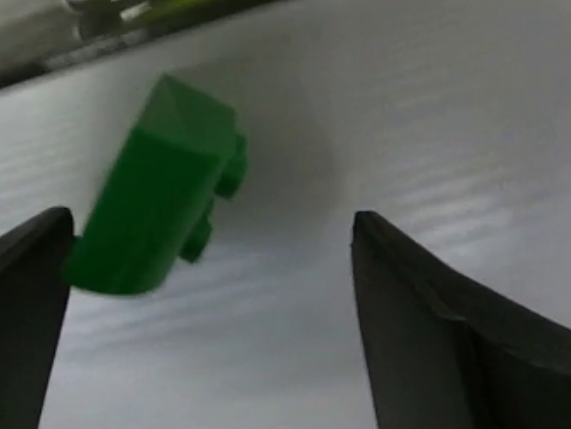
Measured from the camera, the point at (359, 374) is 0.183 metres away.
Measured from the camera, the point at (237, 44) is 0.149 metres away.
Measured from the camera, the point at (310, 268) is 0.171 metres away.
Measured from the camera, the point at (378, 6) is 0.148 metres away.
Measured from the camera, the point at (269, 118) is 0.156 metres away.
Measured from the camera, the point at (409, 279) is 0.105 metres away.
